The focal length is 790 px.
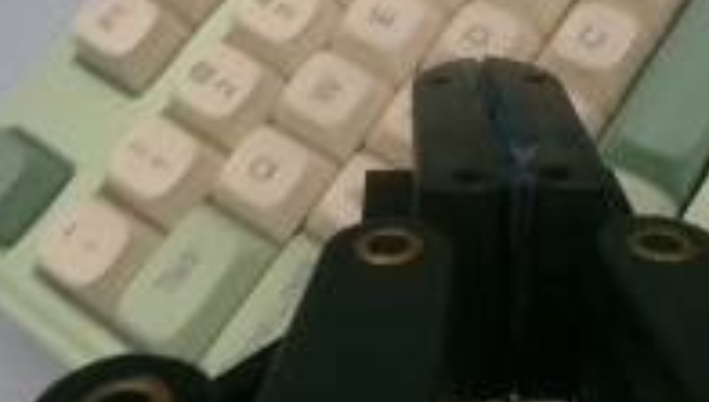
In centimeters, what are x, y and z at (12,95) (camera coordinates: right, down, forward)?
(-7.0, -2.2, 17.1)

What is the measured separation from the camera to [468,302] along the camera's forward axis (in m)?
0.09

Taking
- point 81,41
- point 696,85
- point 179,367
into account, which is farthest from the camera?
point 81,41

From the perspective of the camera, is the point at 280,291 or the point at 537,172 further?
the point at 280,291

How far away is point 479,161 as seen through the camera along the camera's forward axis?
0.292ft

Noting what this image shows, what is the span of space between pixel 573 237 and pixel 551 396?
19 millimetres

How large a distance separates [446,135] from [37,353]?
12.3cm

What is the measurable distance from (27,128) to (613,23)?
0.12 m

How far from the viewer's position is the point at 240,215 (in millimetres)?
144

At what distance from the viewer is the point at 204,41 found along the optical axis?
0.16 metres

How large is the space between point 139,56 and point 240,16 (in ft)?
0.07

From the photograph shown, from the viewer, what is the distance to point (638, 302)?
0.07m

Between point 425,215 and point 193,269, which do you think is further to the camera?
point 193,269

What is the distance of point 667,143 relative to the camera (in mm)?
128

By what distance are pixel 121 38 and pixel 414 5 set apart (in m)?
0.06

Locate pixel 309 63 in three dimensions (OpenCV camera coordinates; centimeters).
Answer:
(-0.8, -2.6, 15.1)

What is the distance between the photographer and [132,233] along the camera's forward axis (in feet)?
0.47

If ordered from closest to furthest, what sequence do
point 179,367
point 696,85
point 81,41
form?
point 179,367 → point 696,85 → point 81,41

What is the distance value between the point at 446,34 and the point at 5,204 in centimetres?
8.8

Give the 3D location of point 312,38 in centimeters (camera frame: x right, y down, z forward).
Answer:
(-0.8, -3.2, 15.4)

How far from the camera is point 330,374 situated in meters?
0.06

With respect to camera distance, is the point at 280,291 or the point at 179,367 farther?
the point at 280,291

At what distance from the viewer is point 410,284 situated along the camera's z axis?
7.3cm
